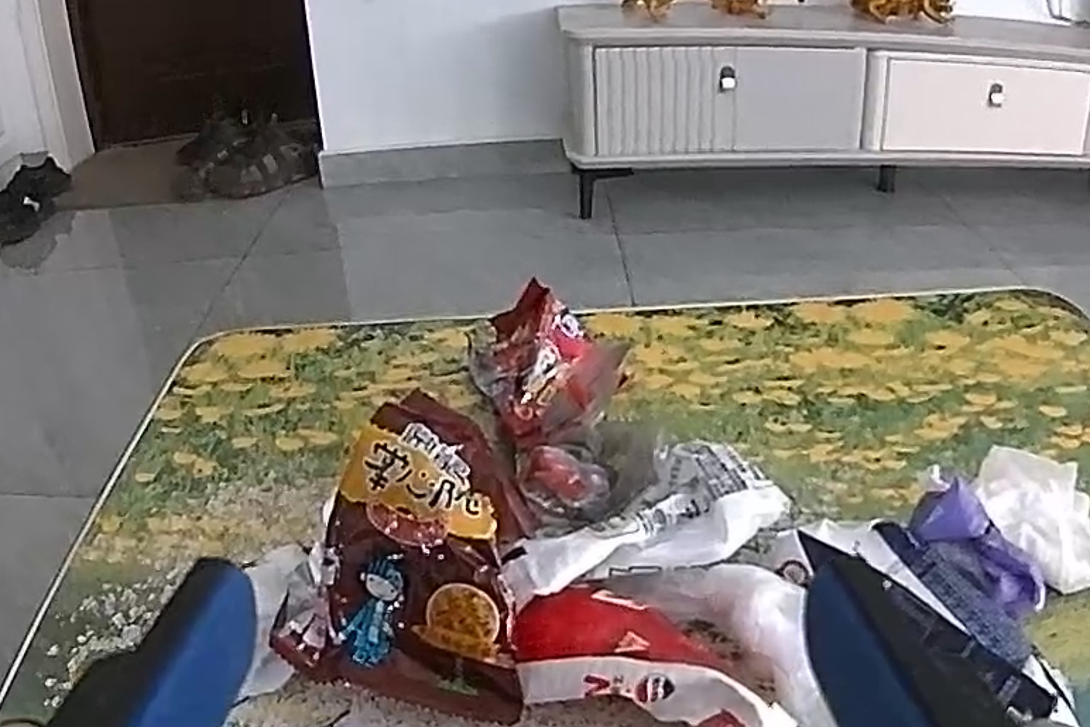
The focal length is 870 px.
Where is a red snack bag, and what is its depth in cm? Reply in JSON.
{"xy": [414, 620], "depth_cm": 28.0}
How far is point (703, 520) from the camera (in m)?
0.325
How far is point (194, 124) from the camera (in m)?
2.581
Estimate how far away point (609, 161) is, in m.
1.765
